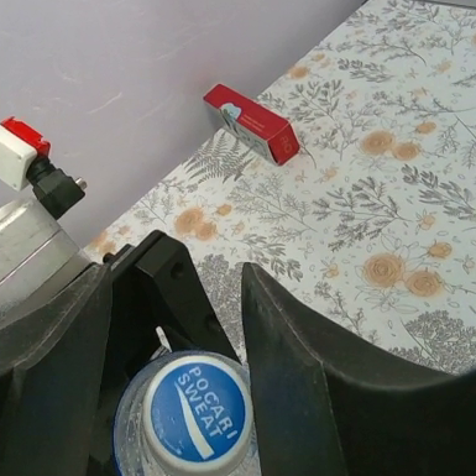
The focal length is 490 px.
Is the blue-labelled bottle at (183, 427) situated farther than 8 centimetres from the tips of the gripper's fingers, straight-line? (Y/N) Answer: N
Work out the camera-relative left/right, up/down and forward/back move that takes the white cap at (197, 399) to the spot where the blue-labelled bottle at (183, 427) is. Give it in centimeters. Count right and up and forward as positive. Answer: -0.4, -0.6, -0.3
